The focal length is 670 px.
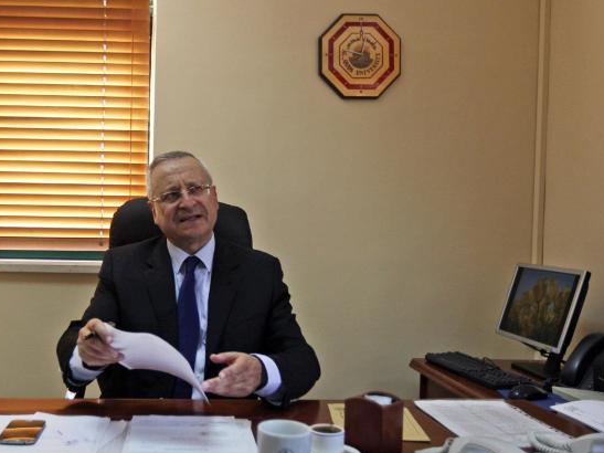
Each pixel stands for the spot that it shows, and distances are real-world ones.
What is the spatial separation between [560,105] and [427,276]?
2.83ft

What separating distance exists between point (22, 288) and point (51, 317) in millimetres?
166

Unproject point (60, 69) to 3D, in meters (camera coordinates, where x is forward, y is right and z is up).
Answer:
(2.75, -1.03, 0.67)

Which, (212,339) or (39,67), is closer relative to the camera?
(212,339)

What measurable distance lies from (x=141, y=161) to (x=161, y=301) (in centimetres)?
120

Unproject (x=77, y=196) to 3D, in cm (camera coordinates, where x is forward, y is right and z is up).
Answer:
(277, -96, 13)

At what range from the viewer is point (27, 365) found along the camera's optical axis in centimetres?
262

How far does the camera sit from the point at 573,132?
2742mm

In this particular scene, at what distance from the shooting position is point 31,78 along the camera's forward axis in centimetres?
273

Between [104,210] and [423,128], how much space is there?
140 centimetres

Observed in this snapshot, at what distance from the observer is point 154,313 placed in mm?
1758

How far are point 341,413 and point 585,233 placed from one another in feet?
5.22

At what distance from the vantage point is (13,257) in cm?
272

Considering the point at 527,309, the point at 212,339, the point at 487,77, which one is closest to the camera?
the point at 212,339

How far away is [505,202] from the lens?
2.96m

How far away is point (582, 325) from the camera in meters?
2.64

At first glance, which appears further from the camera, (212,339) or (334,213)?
(334,213)

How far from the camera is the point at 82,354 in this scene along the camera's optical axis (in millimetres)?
1332

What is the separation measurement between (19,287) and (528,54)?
7.65ft

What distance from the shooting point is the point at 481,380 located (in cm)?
220

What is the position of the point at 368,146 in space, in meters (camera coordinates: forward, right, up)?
(2.84, 0.27, 0.33)

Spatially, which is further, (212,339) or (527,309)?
(527,309)

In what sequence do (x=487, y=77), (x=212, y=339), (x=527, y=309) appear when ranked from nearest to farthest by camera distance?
(x=212, y=339)
(x=527, y=309)
(x=487, y=77)
